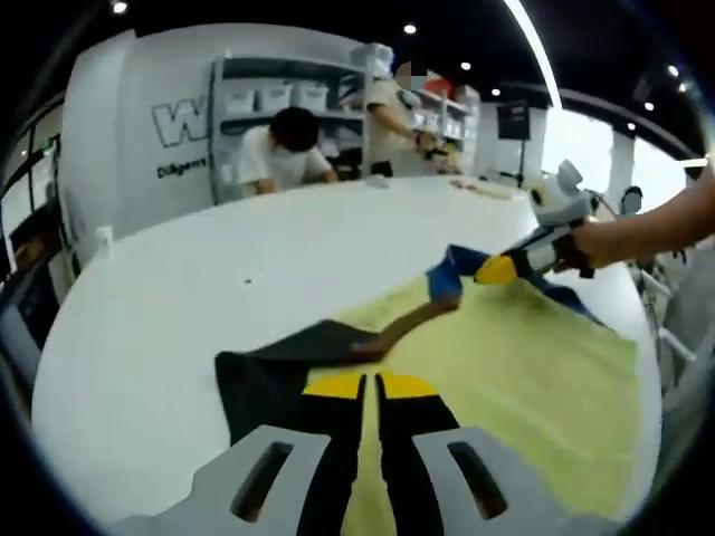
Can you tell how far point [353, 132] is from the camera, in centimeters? ~266.9 centimeters.
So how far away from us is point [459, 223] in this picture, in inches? ~22.5 inches.
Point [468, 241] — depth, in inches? ~18.4 inches.
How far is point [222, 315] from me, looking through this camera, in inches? ~9.7 inches.
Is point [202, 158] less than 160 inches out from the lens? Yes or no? Yes.
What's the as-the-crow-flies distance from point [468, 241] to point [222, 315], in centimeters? ~46.3 centimeters.
